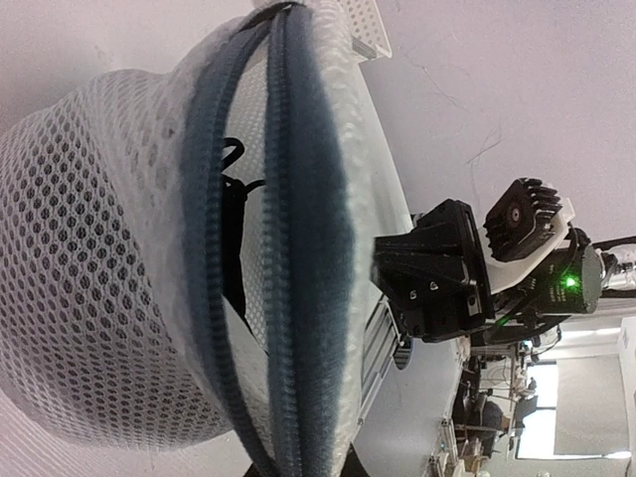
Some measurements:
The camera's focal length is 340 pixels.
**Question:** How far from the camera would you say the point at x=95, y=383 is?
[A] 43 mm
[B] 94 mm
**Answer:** [B]

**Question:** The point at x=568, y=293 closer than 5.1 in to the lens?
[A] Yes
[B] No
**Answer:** [B]

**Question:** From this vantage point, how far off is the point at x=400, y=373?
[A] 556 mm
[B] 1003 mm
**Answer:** [A]

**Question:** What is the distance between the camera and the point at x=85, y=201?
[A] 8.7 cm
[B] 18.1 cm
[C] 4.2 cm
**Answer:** [A]

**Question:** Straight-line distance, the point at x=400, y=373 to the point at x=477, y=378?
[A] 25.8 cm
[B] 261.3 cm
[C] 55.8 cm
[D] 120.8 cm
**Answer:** [B]

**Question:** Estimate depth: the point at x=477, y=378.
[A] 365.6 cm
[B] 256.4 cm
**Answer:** [B]

